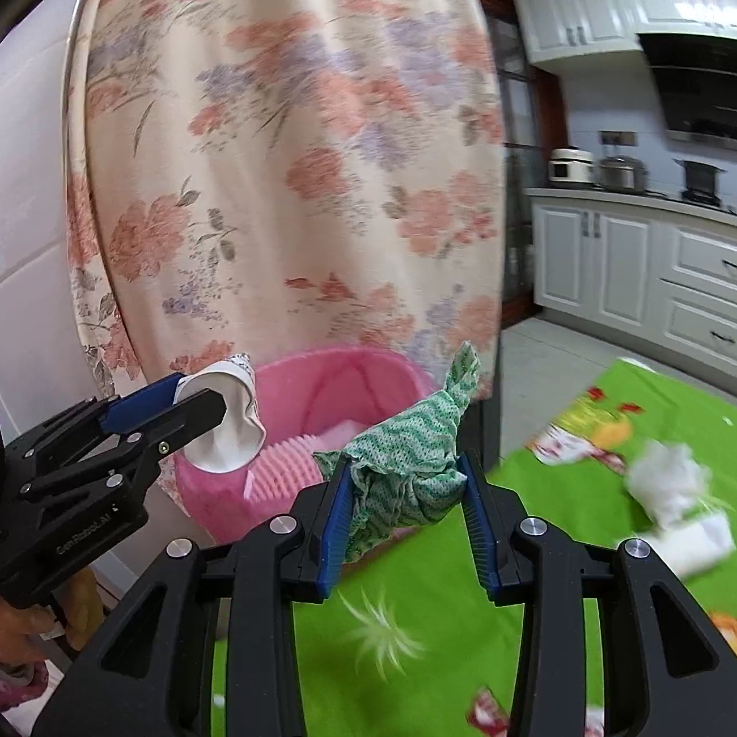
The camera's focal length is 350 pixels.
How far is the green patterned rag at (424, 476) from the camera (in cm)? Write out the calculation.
True span ≈ 3.7 cm
Edge pixels: (383, 421), (450, 511)
Span in pixels = sqrt((450 - 383)^2 + (511 - 421)^2) = 112 px
Distance from the camera = focal length * true span / span in pixels = 350 * 3.7 / 112 = 11.6 cm
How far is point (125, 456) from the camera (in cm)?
9.7
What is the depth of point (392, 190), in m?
0.460
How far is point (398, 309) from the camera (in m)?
0.508
